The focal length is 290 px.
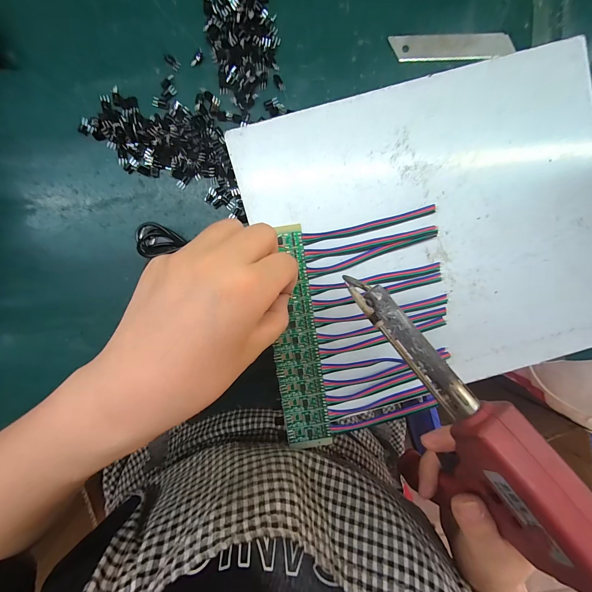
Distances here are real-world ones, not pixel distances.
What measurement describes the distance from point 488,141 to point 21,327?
38.4cm

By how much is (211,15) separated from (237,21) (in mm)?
20

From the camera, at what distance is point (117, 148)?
0.22 meters

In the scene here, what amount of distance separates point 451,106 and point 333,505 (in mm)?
278

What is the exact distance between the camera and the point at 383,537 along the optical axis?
177mm

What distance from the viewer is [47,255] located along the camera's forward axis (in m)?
0.23

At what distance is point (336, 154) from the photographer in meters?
0.20

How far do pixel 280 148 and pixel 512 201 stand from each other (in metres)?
0.17

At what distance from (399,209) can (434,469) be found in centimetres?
18.3

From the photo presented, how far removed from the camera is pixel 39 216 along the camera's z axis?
22.4 centimetres

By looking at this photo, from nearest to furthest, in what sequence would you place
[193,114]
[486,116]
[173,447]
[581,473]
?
[486,116], [193,114], [173,447], [581,473]

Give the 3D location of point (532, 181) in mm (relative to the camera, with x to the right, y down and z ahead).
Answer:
(167, -81, 206)

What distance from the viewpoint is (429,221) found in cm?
20.9

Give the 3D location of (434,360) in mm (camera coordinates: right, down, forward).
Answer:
(74, 35, 155)

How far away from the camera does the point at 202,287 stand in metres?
0.13

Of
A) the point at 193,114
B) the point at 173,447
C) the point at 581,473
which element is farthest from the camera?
the point at 581,473

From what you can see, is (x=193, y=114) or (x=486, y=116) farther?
(x=193, y=114)

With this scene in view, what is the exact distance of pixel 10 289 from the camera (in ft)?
0.76

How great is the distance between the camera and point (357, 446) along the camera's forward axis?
0.31 m

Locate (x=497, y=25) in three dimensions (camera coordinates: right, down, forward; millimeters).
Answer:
(158, -212, 228)

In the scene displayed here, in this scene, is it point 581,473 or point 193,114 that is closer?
point 193,114

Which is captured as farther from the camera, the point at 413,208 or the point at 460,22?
the point at 460,22

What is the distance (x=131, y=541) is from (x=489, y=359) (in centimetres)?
26.2
